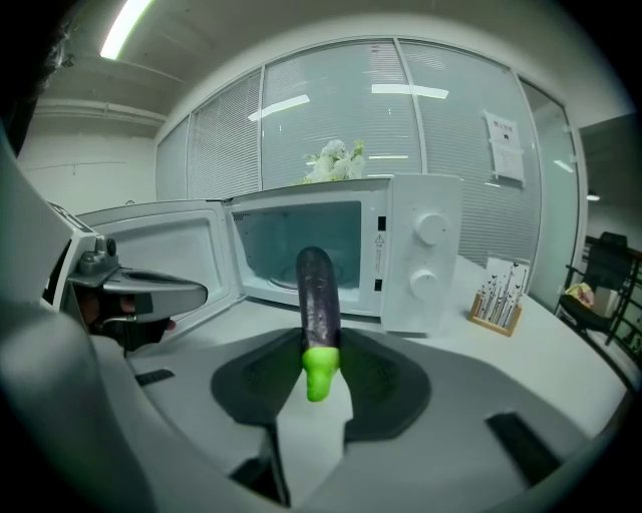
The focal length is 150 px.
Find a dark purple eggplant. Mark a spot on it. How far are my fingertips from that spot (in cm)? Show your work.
Where the fingertips would meet: pixel (312, 325), depth ~ 10.7 cm
Dark purple eggplant: pixel (318, 300), depth ~ 12.0 cm
Ahead = object depth - fingertip depth = 12.0 - 10.7 = 1.3 cm
Right of the fingertips ~ 0.4 cm
Down from the fingertips ~ -1.6 cm
Distance = sqrt(ahead**2 + right**2 + down**2) = sqrt(1.3**2 + 0.4**2 + (-1.6)**2) = 2.1 cm
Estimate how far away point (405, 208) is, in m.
0.179
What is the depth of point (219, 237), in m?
0.288
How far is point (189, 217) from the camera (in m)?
0.226
